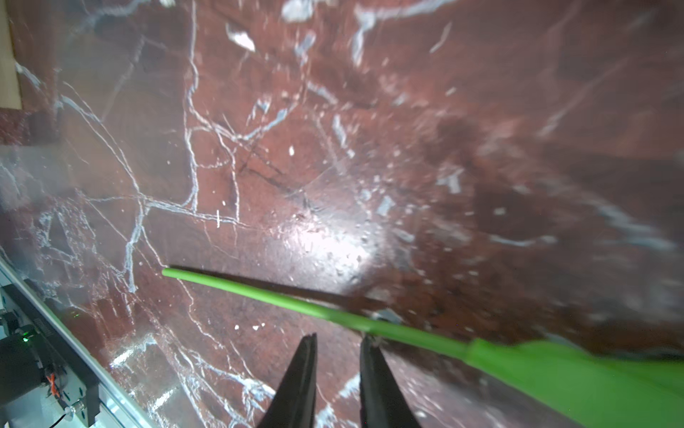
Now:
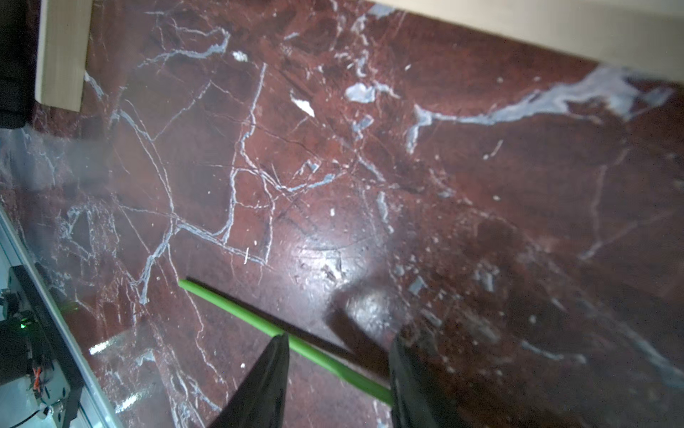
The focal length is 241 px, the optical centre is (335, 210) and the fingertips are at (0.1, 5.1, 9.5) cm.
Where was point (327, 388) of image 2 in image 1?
[317, 328]
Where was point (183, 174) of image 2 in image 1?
[139, 150]
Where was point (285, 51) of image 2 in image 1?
out of view
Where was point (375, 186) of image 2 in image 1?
[329, 111]
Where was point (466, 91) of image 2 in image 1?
out of view
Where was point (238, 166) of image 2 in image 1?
[191, 125]
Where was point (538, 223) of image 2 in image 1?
[494, 108]
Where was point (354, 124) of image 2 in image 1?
[296, 47]
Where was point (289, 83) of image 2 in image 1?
[223, 18]
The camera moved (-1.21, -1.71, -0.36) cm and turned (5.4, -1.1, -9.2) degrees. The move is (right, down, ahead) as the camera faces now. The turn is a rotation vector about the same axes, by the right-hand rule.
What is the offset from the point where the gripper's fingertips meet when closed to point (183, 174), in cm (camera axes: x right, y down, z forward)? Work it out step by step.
In image 1: (139, 150)
Lens distortion: small
With the camera's turn undone = (139, 150) rotated by (-5.4, 1.1, 9.2) degrees = (161, 145)
Parallax in y = 145 - 174 = -29 px
Pixels from centre = 145 - 210 = -65 px
Depth = (focal length × move down - pixels from centre × move ahead) / parallax = (241 × (-1.71) - (-65) × (-0.36)) / (-29) = (-412.11 - 23.4) / (-29) = -435.51 / (-29) = 15.0 cm
Right of the camera = (x - centre x) × depth / focal length = (183 - 335) × 15.0 / 241 = -9.5 cm
Down from the camera = (y - centre y) × depth / focal length = (174 - 210) × 15.0 / 241 = -2.2 cm
From the fingertips = (right, down, depth) - fingertips = (-9.5, -2.2, 15.0) - (0.1, 5.1, 9.5) = (-9.6, -7.3, 5.5) cm
Between the fingers? no
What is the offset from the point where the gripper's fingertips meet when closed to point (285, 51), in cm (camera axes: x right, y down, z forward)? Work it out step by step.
In image 1: out of view, so can't triangulate
Depth ≈ 11.4 cm
Right of the camera ≈ -2.4 cm
Down from the camera ≈ -7.0 cm
From the fingertips = (right, down, depth) - fingertips = (-2.4, -7.0, 11.4) - (0.1, 5.1, 9.5) = (-2.5, -12.1, 1.9) cm
Between the fingers? no
